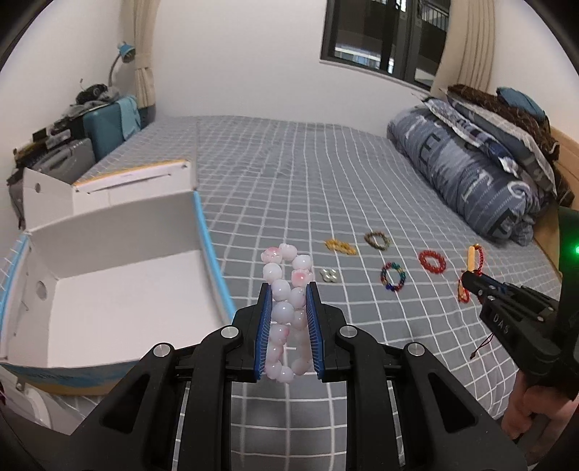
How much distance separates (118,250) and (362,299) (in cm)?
41.1

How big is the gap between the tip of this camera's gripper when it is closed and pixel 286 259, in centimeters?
2.3

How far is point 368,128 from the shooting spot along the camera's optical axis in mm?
1122

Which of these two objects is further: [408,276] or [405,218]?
[405,218]

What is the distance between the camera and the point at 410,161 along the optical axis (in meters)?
0.974

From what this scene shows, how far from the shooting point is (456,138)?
25.48 inches

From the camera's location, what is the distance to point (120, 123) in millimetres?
795

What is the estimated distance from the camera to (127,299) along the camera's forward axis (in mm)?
268

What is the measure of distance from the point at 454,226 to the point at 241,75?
47.64 inches

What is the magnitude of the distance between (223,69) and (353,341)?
1327mm

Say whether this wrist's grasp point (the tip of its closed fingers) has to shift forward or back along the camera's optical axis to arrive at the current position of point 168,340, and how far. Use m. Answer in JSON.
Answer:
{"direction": "forward", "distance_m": 0.110}

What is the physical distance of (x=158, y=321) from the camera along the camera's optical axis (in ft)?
0.842

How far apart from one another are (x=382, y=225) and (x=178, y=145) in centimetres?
87.4

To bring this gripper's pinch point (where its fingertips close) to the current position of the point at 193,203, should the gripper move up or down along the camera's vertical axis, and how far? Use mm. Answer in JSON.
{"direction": "up", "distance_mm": 86}

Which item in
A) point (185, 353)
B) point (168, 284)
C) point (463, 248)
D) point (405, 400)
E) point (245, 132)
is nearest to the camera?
point (405, 400)

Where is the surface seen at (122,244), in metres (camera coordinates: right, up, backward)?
(-0.269, -0.011, -0.289)

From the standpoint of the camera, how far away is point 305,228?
47.2cm

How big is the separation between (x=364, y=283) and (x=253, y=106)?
1.113 metres

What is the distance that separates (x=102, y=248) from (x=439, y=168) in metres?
1.061

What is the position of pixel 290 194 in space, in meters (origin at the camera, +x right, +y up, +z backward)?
(0.008, 0.116, -0.592)

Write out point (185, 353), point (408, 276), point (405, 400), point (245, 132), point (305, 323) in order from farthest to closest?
point (245, 132) > point (408, 276) > point (305, 323) > point (185, 353) > point (405, 400)

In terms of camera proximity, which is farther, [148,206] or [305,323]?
[148,206]

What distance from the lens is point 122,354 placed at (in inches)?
8.01

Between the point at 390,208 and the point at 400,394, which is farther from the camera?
the point at 390,208

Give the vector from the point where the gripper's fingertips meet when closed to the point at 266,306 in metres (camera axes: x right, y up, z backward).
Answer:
(-0.009, 0.003, 0.031)

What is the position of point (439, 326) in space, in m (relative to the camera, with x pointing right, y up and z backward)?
(0.262, -0.153, -0.295)

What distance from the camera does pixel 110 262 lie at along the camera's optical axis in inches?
11.63
